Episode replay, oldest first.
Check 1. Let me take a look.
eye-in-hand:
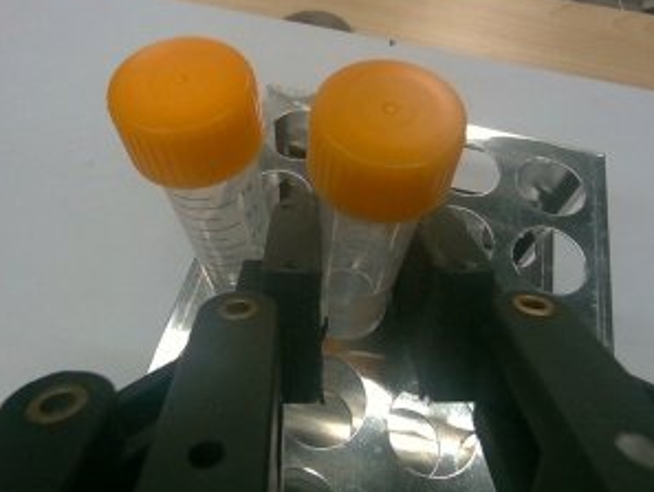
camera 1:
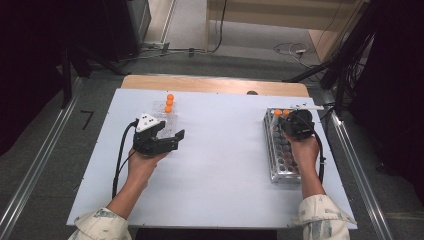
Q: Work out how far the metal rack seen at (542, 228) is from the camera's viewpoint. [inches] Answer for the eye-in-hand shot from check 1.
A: 4.9 inches
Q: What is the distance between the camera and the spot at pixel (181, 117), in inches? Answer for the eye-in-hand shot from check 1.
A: 2.5 inches
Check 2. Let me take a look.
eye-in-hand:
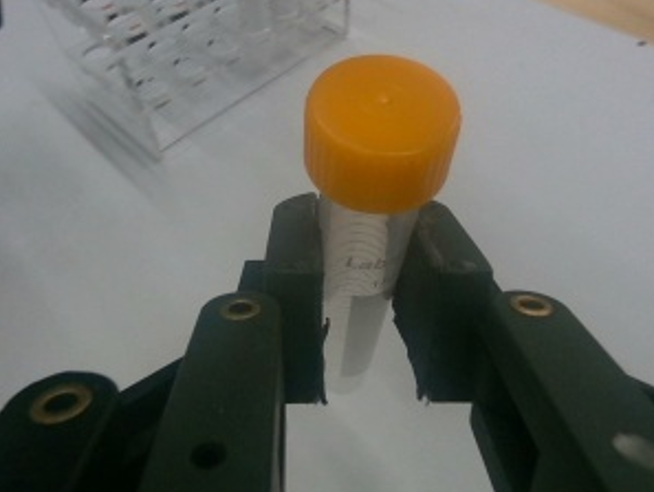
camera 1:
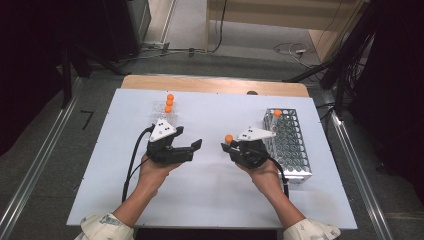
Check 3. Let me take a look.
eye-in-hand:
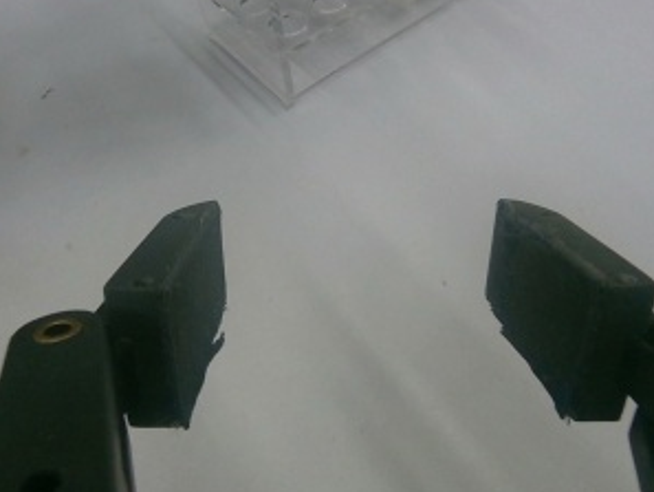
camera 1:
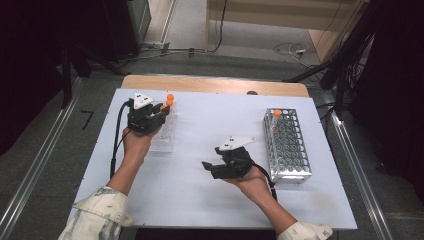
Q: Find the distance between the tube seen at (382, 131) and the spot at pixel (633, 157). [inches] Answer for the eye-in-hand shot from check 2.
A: 9.9 inches
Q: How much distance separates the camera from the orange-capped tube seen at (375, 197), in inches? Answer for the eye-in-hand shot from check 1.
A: 2.2 inches
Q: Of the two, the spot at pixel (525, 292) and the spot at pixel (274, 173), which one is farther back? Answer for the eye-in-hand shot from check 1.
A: The spot at pixel (274, 173)
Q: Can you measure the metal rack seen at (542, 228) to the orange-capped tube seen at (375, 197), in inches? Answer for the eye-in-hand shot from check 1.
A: 3.3 inches
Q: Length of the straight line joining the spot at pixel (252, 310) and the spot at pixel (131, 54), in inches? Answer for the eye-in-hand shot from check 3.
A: 7.0 inches
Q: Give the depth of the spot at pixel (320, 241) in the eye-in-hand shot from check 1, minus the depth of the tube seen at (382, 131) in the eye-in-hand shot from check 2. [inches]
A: 1.0 inches
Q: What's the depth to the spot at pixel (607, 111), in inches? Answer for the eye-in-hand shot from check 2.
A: 10.7 inches
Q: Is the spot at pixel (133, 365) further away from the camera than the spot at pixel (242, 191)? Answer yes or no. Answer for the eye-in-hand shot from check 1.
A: Yes
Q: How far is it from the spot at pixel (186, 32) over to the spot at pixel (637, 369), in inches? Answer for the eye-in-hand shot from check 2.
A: 9.8 inches
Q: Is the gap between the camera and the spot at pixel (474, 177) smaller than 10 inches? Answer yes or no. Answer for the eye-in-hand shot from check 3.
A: Yes
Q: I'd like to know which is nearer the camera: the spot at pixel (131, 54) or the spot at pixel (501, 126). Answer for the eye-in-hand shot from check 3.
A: The spot at pixel (501, 126)
